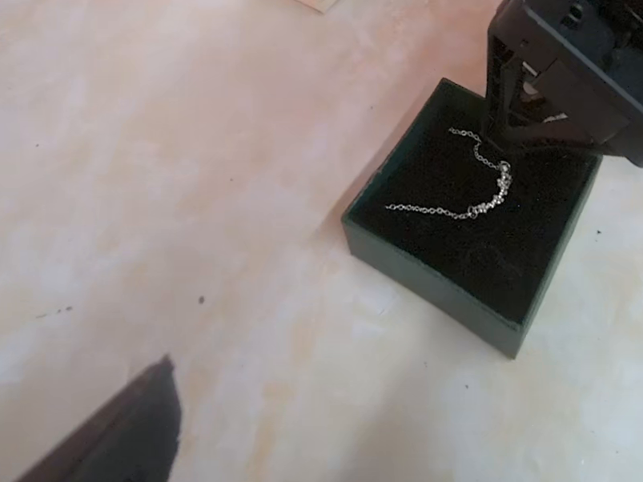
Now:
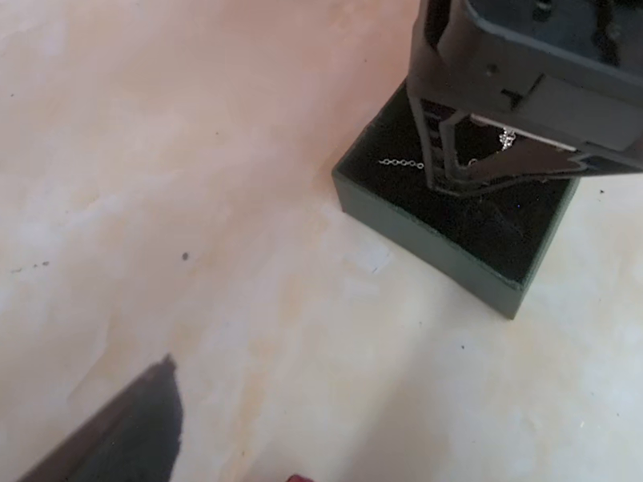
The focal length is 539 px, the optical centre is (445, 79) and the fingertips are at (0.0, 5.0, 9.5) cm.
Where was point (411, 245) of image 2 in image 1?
[416, 287]
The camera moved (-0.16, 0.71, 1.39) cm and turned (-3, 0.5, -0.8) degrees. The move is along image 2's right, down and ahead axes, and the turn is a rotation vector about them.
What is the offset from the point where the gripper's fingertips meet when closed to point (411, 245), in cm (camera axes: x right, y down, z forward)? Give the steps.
Same point in image 1: (416, 287)
Lens distortion: small, but non-square pixels can throw off triangulation
Depth ≈ 20.8 cm
Right of the camera ≈ -1.3 cm
Down from the camera ≈ 6.0 cm
Offset = (right, down, depth) - fingertips = (-1.3, 6.0, 20.8) - (0.0, 5.0, 9.5) = (-1.3, 1.0, 11.3) cm
If I closed now, would that point be between the fingertips? no
